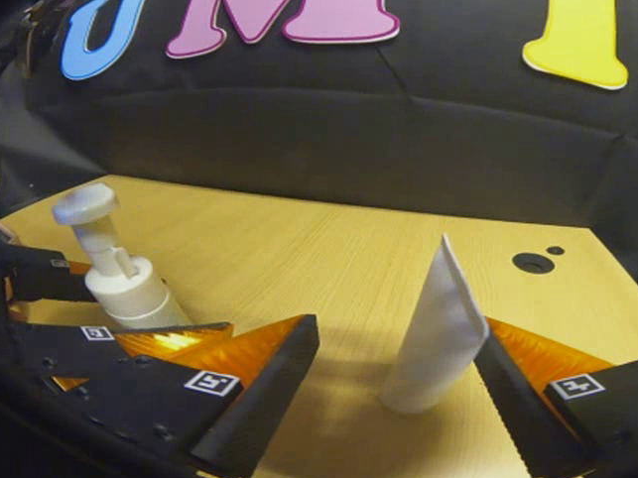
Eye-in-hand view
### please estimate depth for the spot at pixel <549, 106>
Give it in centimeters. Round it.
Maybe 28 centimetres.

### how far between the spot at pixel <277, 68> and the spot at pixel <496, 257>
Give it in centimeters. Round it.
About 44 centimetres.

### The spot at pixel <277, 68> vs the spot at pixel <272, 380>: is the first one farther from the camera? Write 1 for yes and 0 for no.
1

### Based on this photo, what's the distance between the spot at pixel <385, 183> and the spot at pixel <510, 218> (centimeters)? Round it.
Straight line: 23 centimetres.

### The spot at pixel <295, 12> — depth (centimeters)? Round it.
Maybe 30 centimetres.

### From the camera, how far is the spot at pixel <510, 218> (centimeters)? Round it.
Looks like 43 centimetres.

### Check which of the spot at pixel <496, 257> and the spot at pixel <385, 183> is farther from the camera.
The spot at pixel <385, 183>, I'd say.

